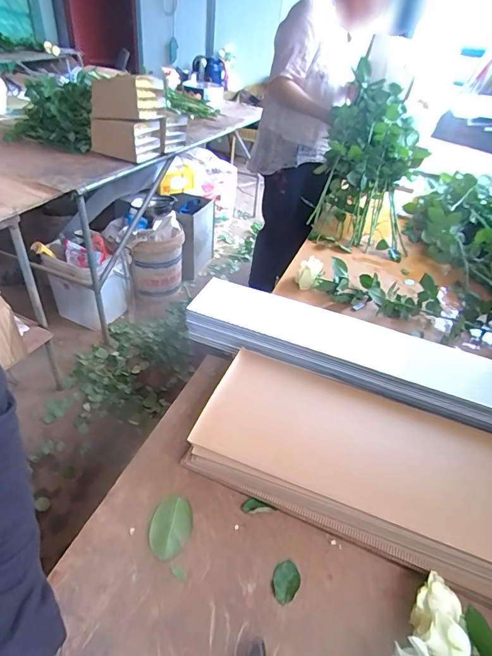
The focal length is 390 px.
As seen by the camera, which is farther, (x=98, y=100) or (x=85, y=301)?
(x=85, y=301)

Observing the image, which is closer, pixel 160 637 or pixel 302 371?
pixel 160 637

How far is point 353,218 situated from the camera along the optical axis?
45.91 inches

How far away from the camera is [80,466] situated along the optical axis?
4.276 feet

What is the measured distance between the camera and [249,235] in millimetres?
2546

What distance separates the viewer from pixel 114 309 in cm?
176.5

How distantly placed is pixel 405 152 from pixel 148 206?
1.13 m

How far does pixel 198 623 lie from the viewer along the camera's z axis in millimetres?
427

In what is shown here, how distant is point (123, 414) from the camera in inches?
57.96

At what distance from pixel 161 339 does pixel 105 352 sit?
0.802 feet

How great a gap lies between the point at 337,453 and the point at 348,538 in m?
0.11

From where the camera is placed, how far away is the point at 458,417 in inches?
25.17

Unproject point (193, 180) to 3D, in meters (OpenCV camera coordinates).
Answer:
(-0.289, -0.809, 2.148)

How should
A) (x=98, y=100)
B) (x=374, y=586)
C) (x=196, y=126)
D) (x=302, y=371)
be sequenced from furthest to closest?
1. (x=196, y=126)
2. (x=98, y=100)
3. (x=302, y=371)
4. (x=374, y=586)

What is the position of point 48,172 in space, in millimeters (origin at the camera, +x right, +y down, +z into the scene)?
(-656, -517, 1301)

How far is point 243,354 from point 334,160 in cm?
84.6

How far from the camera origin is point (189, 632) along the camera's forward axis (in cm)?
42.0

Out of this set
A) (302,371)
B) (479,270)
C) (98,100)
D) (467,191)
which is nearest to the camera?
(302,371)

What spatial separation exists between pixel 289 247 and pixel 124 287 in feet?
2.70

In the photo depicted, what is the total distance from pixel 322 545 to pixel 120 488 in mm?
277

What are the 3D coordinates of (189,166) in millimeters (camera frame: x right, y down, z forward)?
(-310, -885, 2149)

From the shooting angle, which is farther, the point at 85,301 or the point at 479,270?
the point at 85,301

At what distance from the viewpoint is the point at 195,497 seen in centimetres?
53.5
